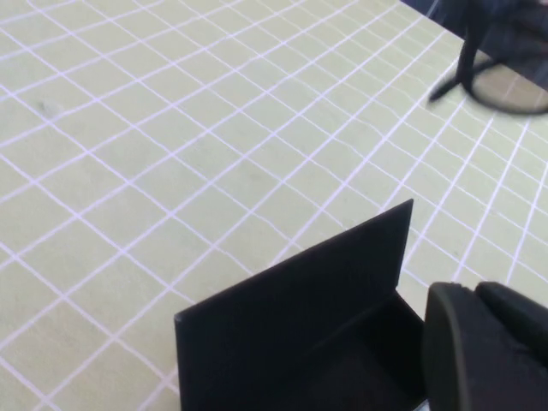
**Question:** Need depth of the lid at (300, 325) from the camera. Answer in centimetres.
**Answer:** 28.4 cm.

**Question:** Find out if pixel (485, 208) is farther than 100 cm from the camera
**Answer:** No.

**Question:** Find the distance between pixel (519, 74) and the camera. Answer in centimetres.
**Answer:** 70.1 cm.

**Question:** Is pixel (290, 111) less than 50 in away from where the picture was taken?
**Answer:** Yes.

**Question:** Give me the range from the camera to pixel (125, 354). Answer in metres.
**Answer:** 0.292 m.

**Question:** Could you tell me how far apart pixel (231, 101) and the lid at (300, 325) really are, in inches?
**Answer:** 10.2 in.

